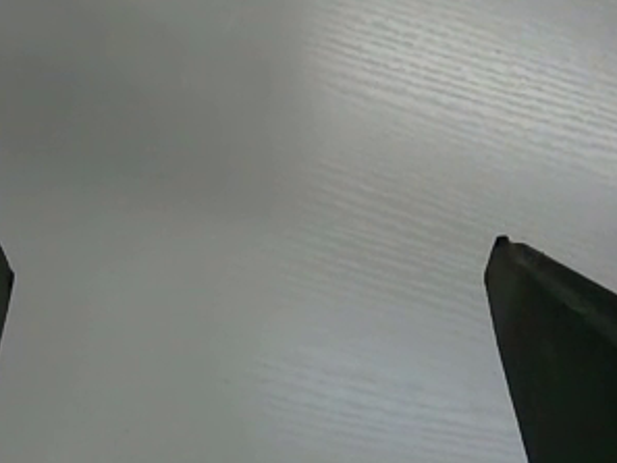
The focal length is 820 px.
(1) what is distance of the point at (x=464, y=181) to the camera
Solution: Roughly 30.9 centimetres.
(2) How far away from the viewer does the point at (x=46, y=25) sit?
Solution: Looks like 27.6 centimetres.
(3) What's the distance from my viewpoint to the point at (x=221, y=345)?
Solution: The point at (x=221, y=345) sits about 31.9 centimetres away.
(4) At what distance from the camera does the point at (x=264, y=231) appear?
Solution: 30.7 centimetres from the camera.
